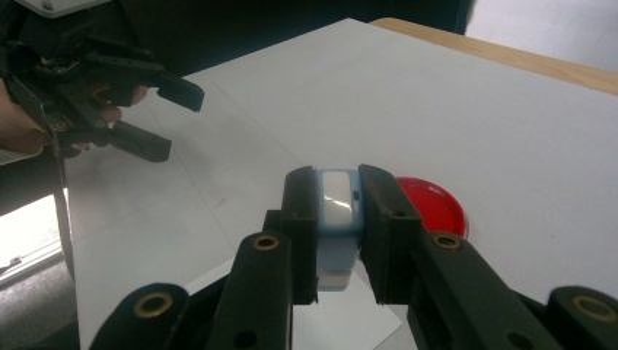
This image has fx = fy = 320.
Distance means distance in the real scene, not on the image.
Distance, the spot at x=340, y=304 to the spot at x=110, y=269? Use a full sentence.
The actual distance between the spot at x=340, y=304 and the spot at x=110, y=269 is close to 6.8 inches.
Say which is nearer to the lens: the spot at x=545, y=59 or the spot at x=252, y=31. Use a full sentence.
Comparing the spot at x=545, y=59 and the spot at x=252, y=31, the smaller distance from the camera belongs to the spot at x=545, y=59.
Judging by depth only, is the spot at x=330, y=317 nearer to the viewer than the spot at x=398, y=61?
Yes.
what is distance between the spot at x=190, y=223 and the spot at x=545, y=59
Use a full sentence.
Measured in 3D, the distance from the spot at x=190, y=223 to the spot at x=545, y=59 is 19.3 inches.
The spot at x=110, y=269 is how far from the camera? Use a full sentence.
The image puts the spot at x=110, y=269 at a depth of 9.3 inches.
Could you check which is nearer to the camera, the spot at x=190, y=223 or the spot at x=340, y=304? Use a full sentence.
Comparing the spot at x=190, y=223 and the spot at x=340, y=304, the smaller distance from the camera belongs to the spot at x=340, y=304.
Give the 3D distance separating the spot at x=330, y=317 and the spot at x=252, y=31. Use a full sentence.
The real-world distance between the spot at x=330, y=317 and the spot at x=252, y=31 is approximately 46.0 inches.
